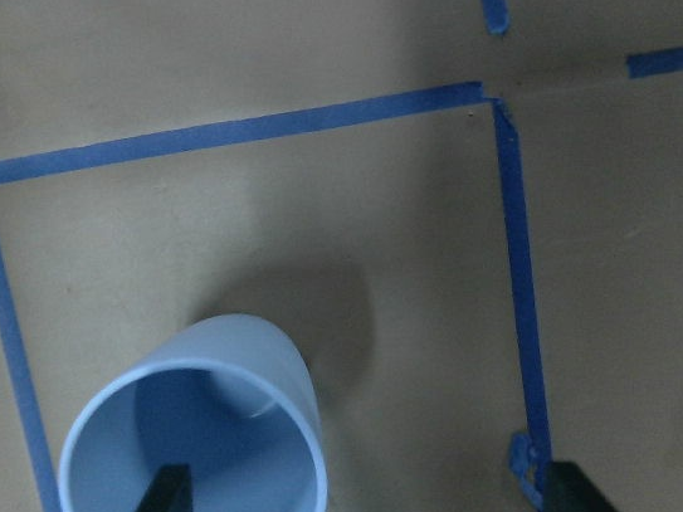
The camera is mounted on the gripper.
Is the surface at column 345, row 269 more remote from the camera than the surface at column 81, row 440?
yes
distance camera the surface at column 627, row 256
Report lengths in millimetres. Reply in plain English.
Close to 268 millimeters.
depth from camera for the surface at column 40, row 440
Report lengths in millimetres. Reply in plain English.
I'd estimate 276 millimeters.
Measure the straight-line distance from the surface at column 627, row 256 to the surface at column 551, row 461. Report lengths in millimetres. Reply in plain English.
Around 104 millimeters.
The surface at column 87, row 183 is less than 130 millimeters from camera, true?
no
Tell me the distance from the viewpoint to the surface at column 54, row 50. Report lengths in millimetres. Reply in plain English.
I'd say 248 millimeters.
